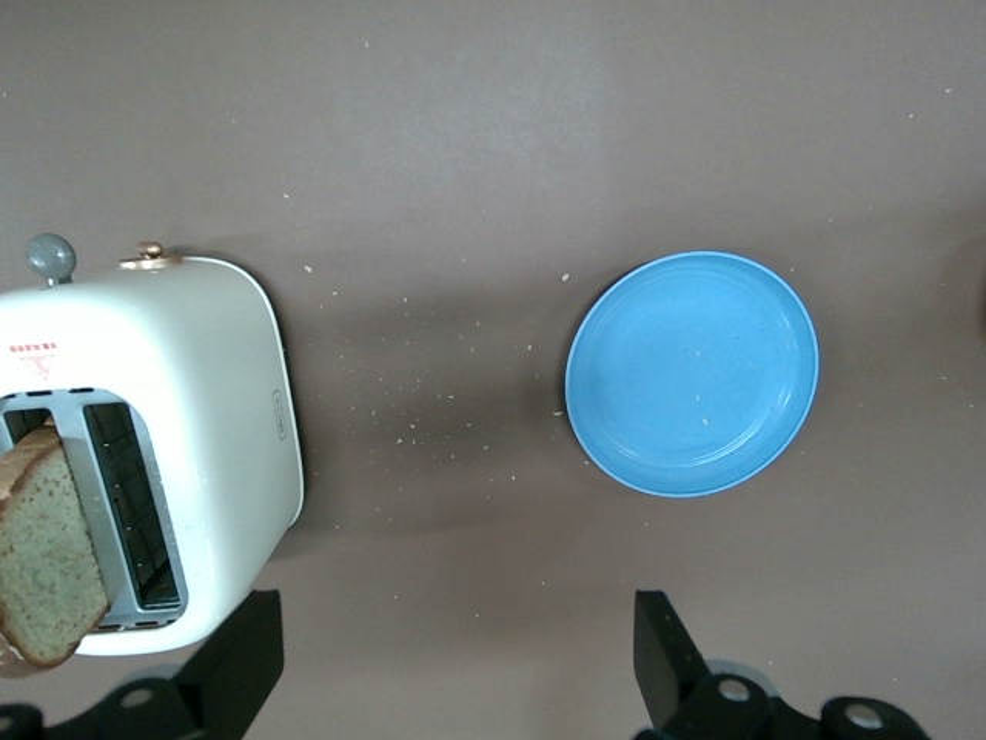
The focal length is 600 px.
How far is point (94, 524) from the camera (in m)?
0.339
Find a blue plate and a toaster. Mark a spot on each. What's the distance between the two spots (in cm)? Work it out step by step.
Blue plate: pixel (694, 373), depth ≈ 48.0 cm
Toaster: pixel (185, 401), depth ≈ 32.8 cm
Difference across the image ≈ 33.0 cm
Depth difference = 48.0 - 32.8 = 15.2 cm
Straight-line distance = √(difference across the image² + depth difference²) = √(33.0² + 15.2²) = 36.3 cm
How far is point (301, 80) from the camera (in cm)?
42.1
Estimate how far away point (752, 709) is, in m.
0.098
